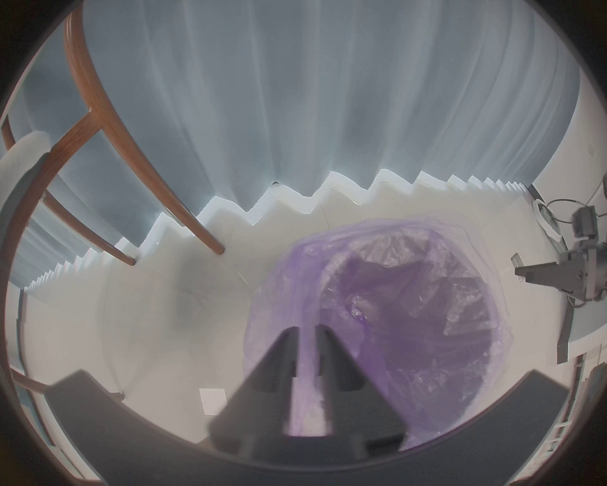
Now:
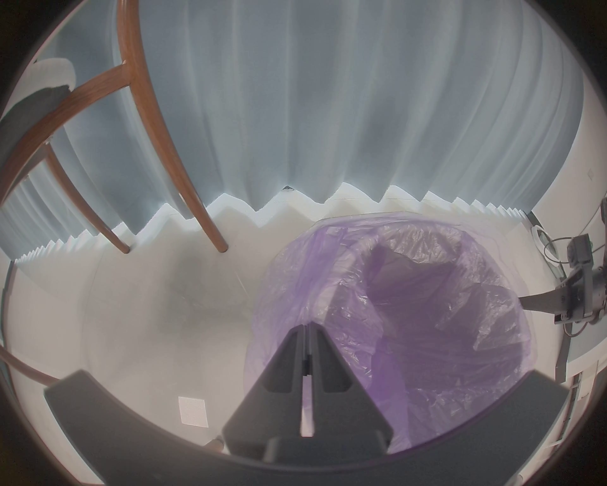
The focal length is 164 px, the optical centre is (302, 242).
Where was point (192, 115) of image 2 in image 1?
[171, 128]
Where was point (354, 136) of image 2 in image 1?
[336, 126]
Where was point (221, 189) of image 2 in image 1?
[211, 193]
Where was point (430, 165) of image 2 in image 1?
[420, 147]
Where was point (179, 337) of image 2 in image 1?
[191, 335]
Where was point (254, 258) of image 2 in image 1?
[249, 256]
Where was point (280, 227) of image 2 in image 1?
[272, 224]
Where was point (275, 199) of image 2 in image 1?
[265, 195]
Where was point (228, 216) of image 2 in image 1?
[222, 217]
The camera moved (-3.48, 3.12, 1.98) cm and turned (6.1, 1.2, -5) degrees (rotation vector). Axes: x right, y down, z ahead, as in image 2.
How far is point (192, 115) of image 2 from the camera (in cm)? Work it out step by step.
In image 1: (171, 128)
Lens distortion: too large to triangulate
Estimated depth ≈ 27.3 cm
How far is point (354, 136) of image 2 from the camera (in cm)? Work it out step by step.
In image 1: (336, 126)
Lens distortion: too large to triangulate
Estimated depth ≈ 39.2 cm
